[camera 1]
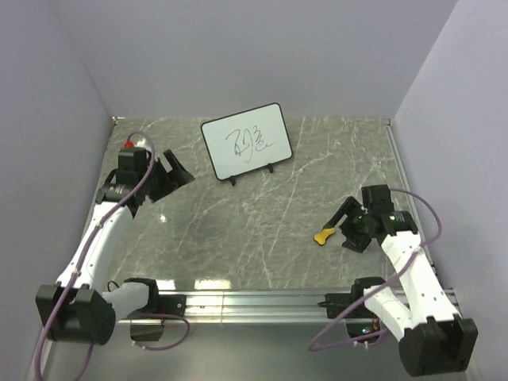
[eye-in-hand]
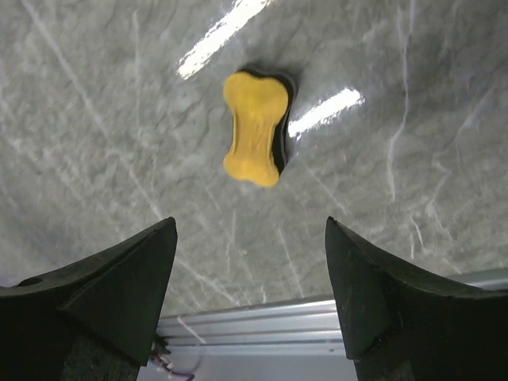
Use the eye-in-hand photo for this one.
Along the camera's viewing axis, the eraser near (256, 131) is 18.4 cm out.
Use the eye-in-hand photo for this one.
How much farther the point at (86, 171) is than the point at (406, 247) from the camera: 8.5 cm.
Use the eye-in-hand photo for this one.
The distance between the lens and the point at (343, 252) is 11.6 cm.
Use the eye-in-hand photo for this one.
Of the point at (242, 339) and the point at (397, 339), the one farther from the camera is the point at (242, 339).
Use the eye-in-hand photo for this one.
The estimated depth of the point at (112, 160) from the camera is 28.0 cm.
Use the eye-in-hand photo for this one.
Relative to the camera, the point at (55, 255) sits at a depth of 47.8 cm.
